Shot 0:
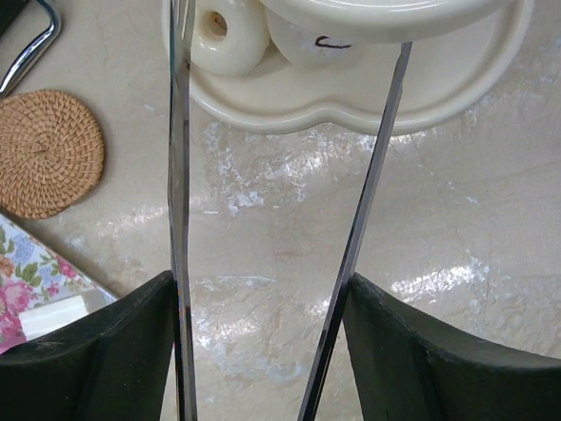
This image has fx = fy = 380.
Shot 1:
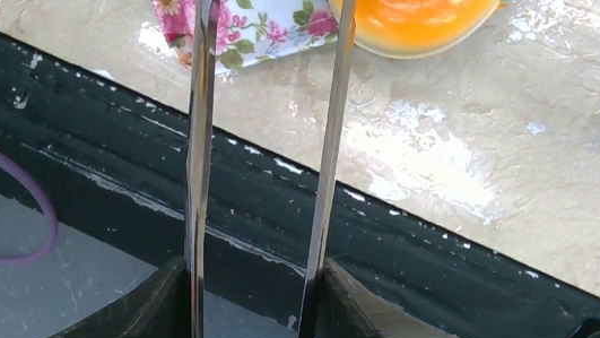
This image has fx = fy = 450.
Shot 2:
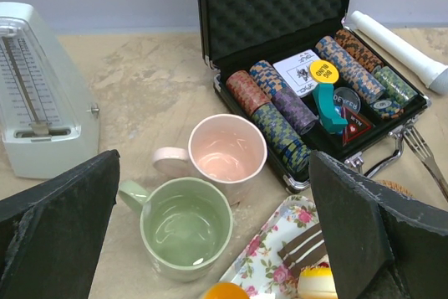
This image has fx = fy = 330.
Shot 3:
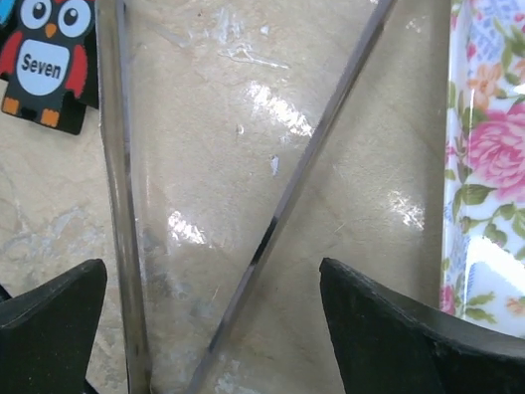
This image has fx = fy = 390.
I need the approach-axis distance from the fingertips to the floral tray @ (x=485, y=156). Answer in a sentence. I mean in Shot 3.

Ignoring sideways offset, the floral tray @ (x=485, y=156) is ahead of the fingertips along the tool axis by 2.6 cm.

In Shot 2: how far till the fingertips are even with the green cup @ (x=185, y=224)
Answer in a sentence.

In the gripper's forward direction, the gap from the tips to the green cup @ (x=185, y=224) measures 6.8 cm.

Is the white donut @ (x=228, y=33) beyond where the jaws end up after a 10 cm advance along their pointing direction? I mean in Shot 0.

yes

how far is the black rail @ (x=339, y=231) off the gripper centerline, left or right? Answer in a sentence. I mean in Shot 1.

The off-center distance of the black rail @ (x=339, y=231) from the gripper centerline is 5.2 cm right.

